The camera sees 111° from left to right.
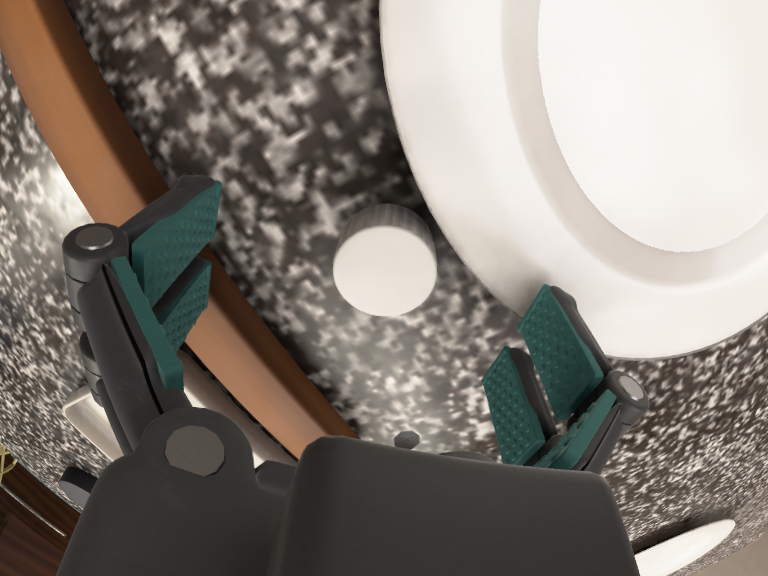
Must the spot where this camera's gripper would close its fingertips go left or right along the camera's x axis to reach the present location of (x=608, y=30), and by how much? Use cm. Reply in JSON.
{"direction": "right", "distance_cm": 8.2}

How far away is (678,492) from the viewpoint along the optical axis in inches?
10.70

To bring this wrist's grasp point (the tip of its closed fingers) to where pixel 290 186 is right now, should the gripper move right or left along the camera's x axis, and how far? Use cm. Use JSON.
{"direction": "left", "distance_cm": 3.0}

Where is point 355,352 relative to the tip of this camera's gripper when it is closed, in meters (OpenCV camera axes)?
(-0.008, 0.028, 0.048)

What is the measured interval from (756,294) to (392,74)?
20.1 centimetres

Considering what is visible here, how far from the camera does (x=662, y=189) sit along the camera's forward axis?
12.9 cm

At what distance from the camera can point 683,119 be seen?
0.373ft

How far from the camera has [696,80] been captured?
0.105 metres

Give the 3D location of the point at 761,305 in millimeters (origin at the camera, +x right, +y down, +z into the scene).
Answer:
(197, 9, 141)

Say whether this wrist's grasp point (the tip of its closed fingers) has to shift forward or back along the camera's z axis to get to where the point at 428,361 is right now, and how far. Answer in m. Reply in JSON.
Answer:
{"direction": "forward", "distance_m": 0.049}

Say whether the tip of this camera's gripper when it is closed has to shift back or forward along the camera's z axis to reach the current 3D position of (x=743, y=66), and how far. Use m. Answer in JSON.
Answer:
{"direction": "back", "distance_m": 0.039}

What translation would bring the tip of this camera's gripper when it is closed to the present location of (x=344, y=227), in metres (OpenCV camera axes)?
(-0.010, -0.025, 0.013)

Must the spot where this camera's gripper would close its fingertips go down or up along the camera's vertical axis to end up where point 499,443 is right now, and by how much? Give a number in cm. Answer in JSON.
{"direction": "down", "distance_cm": 5.2}

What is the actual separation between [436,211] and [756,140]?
0.153 metres

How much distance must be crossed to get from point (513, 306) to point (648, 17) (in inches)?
4.84

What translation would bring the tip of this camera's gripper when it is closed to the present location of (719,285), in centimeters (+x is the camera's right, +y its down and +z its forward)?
(16.2, -0.4, 0.3)

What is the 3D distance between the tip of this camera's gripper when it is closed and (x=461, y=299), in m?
0.049

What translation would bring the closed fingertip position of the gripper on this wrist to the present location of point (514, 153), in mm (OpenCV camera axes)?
(47, -46, -18)

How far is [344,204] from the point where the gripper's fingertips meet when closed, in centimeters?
3.7

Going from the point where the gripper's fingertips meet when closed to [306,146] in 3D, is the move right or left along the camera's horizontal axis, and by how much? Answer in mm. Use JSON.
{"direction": "left", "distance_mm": 23}
